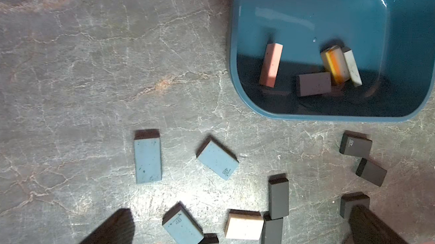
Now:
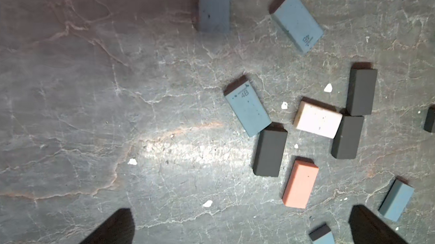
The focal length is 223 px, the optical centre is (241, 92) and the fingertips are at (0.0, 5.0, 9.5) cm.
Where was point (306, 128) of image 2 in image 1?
[234, 237]
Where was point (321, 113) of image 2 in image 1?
[245, 222]
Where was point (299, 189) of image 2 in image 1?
out of view
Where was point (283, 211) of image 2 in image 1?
out of view
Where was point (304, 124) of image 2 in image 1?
[231, 234]
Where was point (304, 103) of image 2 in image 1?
[230, 216]
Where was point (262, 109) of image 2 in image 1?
[195, 229]
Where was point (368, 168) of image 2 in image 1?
out of view
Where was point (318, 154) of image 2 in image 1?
out of view
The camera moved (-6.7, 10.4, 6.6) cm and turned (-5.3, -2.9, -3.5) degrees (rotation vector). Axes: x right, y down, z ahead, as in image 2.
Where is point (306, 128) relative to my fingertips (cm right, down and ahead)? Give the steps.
Match in image 1: (234, 237)
Lens distortion: small, but non-square pixels can throw off triangulation
Depth by eye ≈ 21.4 cm
Right of the camera ≈ 6.3 cm
Down from the camera ≈ 3.3 cm
From the fingertips = (right, down, depth) - fingertips = (6.3, 3.3, 21.4) - (0.0, 5.0, 9.5) = (6.3, -1.7, 11.9) cm
Between the fingers? no
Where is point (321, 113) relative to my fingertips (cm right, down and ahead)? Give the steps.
Match in image 1: (245, 222)
Lens distortion: small, but non-square pixels can throw off triangulation
Depth by eye ≈ 21.4 cm
Right of the camera = (x - centre x) * depth / focal length = (321 - 241) * 21.4 / 223 = 7.7 cm
Down from the camera = (y - centre y) * depth / focal length = (113 - 92) * 21.4 / 223 = 2.0 cm
From the fingertips = (right, down, depth) - fingertips = (7.7, 2.0, 21.4) - (0.0, 5.0, 9.5) = (7.7, -3.0, 11.9) cm
Between the fingers? no
